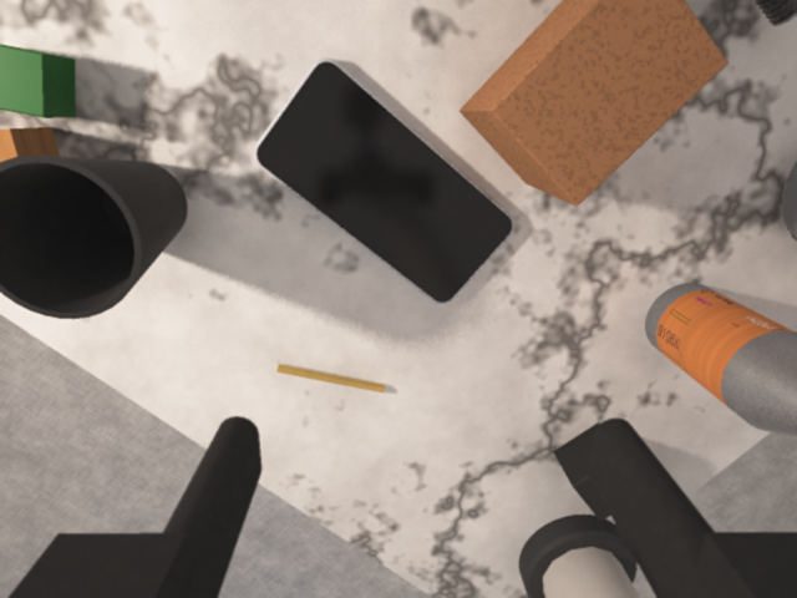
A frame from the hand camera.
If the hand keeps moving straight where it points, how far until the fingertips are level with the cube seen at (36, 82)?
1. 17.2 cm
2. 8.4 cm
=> 1
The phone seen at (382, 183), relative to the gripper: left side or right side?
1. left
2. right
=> 1
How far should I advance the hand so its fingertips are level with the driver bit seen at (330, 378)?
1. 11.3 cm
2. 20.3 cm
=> 2
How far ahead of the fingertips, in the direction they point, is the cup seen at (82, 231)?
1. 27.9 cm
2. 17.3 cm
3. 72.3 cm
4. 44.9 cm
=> 2
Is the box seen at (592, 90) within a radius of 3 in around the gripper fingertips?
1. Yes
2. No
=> 2
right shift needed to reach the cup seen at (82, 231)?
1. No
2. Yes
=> 1
